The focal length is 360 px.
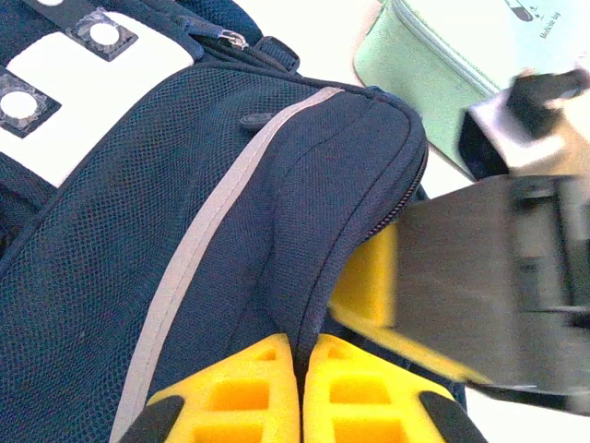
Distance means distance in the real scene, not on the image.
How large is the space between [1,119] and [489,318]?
0.216m

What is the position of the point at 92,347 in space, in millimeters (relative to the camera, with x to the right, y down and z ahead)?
(-79, 49, 140)

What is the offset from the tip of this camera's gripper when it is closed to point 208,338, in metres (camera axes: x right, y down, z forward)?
(-0.030, 0.003, 0.023)

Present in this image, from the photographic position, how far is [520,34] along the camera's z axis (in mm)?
323

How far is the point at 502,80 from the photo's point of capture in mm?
295

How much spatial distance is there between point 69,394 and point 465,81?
0.335 metres

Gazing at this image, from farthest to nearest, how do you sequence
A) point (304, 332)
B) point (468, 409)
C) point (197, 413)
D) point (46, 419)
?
1. point (468, 409)
2. point (46, 419)
3. point (304, 332)
4. point (197, 413)

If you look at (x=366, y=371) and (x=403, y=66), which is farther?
(x=403, y=66)

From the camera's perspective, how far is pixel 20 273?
5.62 inches

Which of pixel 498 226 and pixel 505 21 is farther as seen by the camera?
pixel 505 21

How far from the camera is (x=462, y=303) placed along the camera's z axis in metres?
0.099

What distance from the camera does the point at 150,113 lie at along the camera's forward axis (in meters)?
0.165

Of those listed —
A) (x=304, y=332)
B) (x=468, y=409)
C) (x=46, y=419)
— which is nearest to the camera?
(x=304, y=332)

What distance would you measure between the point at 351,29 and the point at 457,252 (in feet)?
1.175

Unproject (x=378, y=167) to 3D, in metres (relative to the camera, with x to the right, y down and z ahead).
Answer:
(0.023, -0.015, 0.102)

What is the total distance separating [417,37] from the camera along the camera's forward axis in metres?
0.301

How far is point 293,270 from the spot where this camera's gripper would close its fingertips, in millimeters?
22

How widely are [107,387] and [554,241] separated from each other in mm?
151

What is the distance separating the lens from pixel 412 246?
0.110 metres

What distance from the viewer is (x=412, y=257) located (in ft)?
0.358

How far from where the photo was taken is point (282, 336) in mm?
88

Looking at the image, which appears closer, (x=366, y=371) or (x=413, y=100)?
(x=366, y=371)

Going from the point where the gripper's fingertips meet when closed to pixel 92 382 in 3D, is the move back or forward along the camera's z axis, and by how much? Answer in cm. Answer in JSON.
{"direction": "forward", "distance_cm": 3.8}

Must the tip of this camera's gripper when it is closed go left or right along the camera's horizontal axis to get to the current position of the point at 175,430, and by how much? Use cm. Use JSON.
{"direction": "left", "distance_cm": 2.0}

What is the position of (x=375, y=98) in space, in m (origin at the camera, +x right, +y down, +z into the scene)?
(0.027, -0.041, 0.122)

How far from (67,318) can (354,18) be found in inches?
15.54

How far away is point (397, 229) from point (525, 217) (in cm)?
3.6
